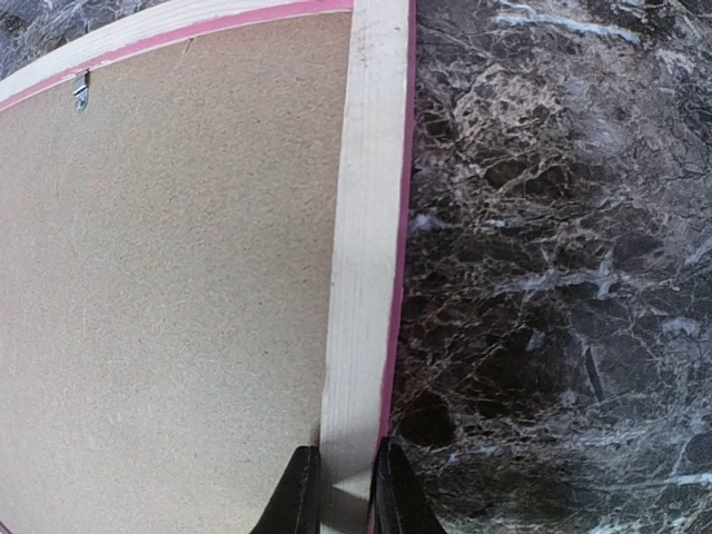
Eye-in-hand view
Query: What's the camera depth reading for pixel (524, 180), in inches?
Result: 4
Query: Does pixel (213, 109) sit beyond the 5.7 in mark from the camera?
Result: no
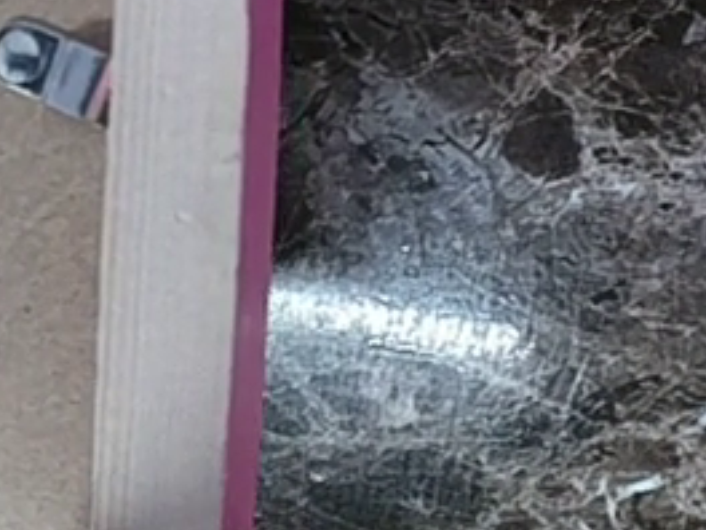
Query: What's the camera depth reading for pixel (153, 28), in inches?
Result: 3
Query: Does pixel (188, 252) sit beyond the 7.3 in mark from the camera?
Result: no
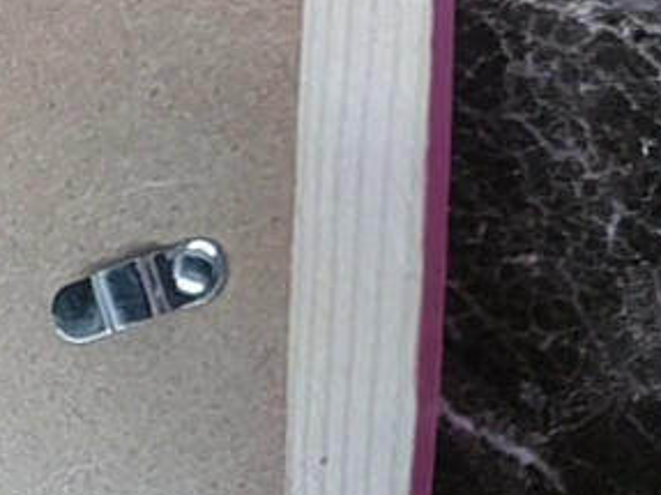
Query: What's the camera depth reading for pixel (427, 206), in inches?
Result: 3
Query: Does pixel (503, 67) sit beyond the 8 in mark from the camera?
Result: no
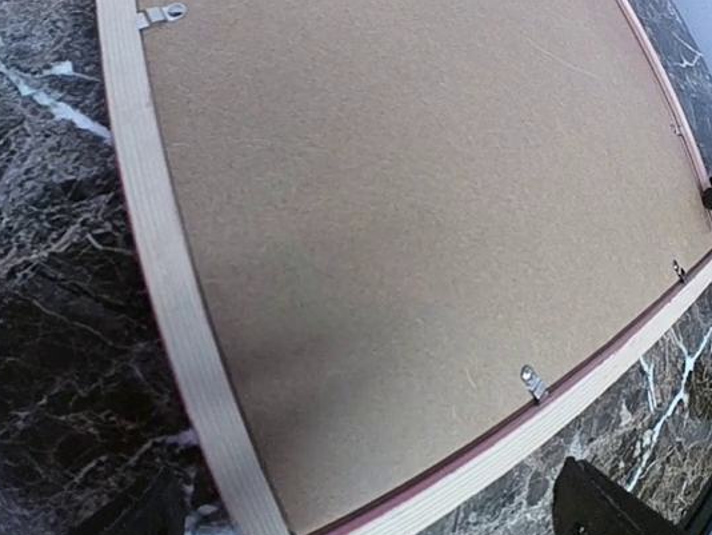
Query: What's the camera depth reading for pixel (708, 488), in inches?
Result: 11
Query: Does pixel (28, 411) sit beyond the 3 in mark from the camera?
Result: yes
